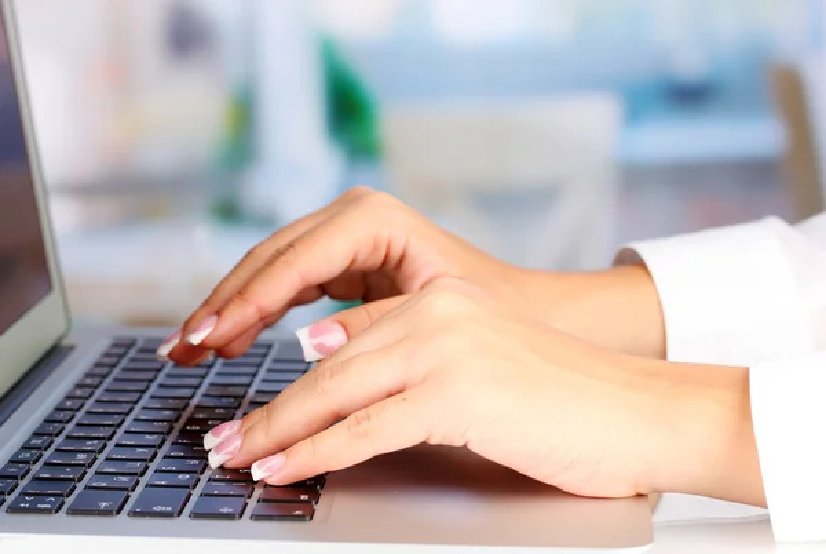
### What's the real length of the keyboard key near (160,502), longest dimension? Tell me briefly.
Estimated 2.1 cm.

### How far off is the keyboard key near (160,502) from whoever took this picture? Tell me briefly.
61.1 cm, roughly.

